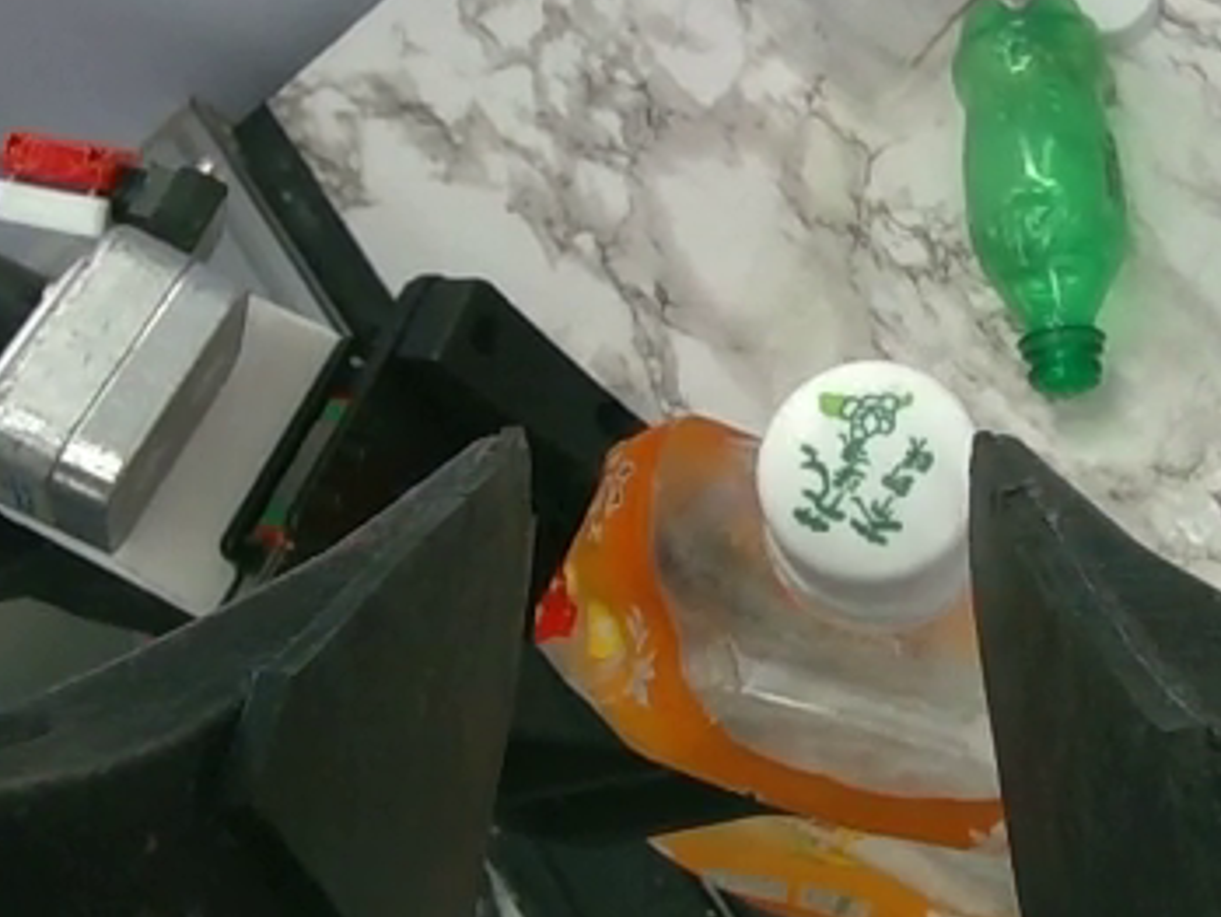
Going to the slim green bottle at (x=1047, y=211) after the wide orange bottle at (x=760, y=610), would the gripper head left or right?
right
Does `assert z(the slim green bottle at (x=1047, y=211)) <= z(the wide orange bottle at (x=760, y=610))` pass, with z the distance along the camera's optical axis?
no
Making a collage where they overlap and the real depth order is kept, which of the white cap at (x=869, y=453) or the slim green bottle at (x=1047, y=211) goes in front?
the white cap
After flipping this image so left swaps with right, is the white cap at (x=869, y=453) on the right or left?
left
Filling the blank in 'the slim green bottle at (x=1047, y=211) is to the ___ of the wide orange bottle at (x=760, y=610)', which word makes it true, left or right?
right
